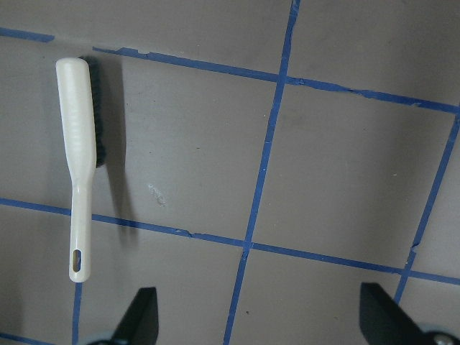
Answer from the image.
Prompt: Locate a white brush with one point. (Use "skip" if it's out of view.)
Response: <78, 157>

